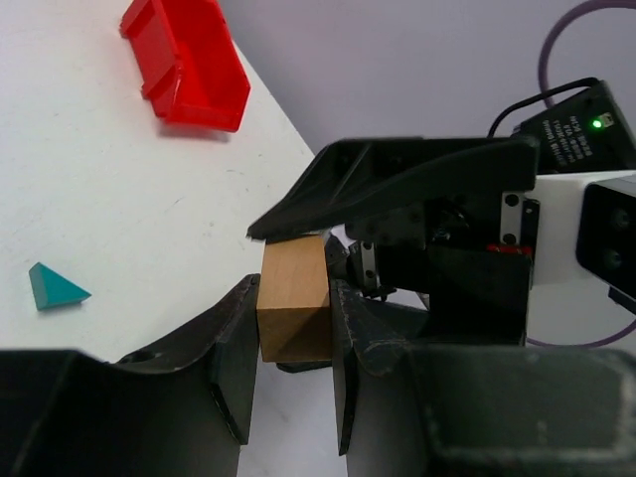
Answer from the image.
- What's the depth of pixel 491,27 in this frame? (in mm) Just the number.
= 625
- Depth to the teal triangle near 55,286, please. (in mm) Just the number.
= 318
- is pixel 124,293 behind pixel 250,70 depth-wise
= no
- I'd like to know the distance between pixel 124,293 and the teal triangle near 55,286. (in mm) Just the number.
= 73
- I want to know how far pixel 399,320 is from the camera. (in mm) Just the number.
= 207
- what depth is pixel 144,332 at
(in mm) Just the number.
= 387
